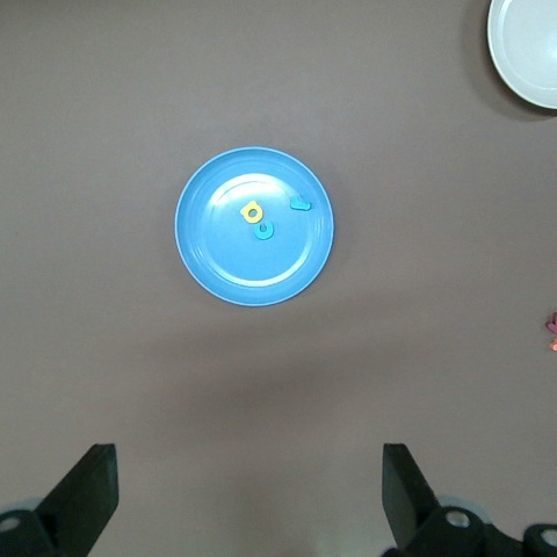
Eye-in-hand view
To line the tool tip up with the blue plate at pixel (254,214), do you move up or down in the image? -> Head up to aim at the blue plate at pixel (254,214).
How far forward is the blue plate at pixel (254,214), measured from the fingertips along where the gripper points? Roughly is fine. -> Roughly 418 mm.
